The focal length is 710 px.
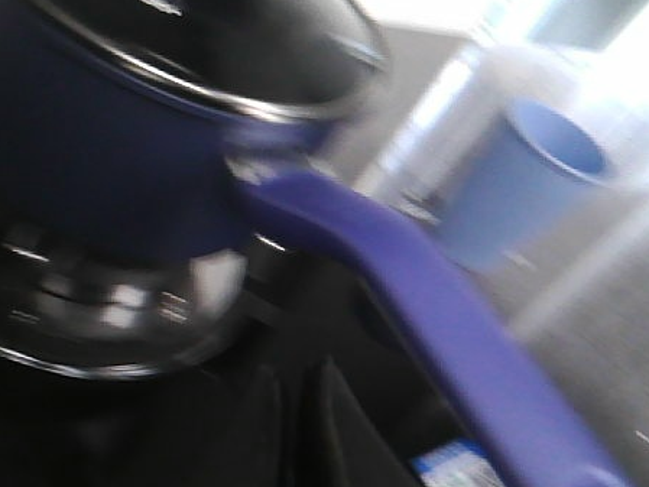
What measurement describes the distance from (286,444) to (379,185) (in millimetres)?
439

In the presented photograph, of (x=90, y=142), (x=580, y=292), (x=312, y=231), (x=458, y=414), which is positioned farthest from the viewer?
(x=580, y=292)

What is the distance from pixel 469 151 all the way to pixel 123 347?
28.1cm

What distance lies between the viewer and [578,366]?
491mm

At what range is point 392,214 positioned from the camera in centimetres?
20.8

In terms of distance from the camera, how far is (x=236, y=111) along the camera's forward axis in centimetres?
22.7

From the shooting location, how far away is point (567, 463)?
0.164 m

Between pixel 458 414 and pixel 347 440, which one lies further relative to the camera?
pixel 458 414

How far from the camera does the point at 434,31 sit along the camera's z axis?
815mm

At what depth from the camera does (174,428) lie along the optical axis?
303mm

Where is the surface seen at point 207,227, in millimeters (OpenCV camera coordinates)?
(-44, -6, 267)

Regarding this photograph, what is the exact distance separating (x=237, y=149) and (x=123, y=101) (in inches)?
1.58

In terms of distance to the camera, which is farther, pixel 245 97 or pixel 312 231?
pixel 245 97

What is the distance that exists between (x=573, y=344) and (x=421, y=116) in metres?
0.246

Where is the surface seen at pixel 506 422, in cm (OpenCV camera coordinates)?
(4.1, 4.1, 16.7)

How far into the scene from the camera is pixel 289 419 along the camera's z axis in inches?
3.93

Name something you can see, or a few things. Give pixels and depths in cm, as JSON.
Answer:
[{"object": "pale blue cup", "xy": [518, 181], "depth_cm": 45.1}]

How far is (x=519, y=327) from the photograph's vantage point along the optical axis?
48.6 centimetres
